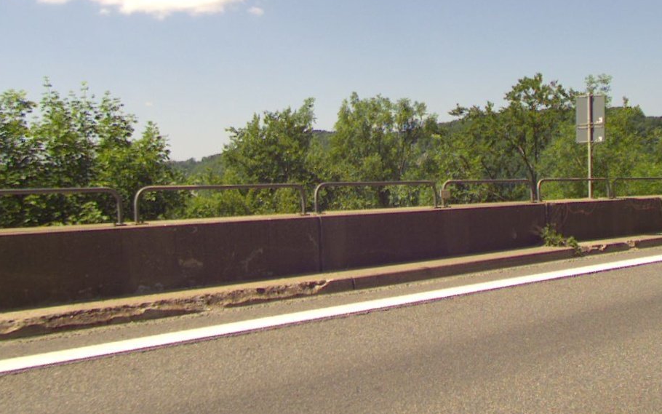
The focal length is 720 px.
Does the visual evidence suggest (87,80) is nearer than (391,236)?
No

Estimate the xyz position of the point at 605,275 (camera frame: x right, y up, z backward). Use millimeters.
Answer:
(3756, -895, -9892)

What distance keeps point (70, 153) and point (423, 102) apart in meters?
19.0

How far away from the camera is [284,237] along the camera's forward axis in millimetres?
8975

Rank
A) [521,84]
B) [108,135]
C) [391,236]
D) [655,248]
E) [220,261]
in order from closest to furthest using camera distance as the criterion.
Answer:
[220,261] → [391,236] → [655,248] → [108,135] → [521,84]

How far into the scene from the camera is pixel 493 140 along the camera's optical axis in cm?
3067

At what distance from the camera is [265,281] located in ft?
27.4

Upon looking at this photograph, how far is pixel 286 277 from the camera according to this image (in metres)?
8.65

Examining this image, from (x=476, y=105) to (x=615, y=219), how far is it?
56.0ft

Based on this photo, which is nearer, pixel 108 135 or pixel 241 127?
pixel 108 135

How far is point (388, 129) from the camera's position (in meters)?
29.7

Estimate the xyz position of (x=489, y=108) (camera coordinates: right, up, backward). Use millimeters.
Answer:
(6638, 3972, -29794)

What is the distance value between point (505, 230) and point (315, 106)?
19193 millimetres

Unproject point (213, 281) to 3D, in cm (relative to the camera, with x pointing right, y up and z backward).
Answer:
(-134, -81, -835)

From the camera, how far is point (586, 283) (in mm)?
9352

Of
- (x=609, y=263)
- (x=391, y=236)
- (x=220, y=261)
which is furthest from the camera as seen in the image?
(x=609, y=263)

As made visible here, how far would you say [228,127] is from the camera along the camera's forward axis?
79.3ft

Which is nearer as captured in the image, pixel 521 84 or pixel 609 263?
pixel 609 263

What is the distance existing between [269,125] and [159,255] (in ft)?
50.1

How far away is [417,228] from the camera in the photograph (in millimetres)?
10488

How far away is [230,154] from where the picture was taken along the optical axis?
22469mm

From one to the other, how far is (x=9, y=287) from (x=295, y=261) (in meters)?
3.39

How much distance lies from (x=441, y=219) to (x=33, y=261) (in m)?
5.87
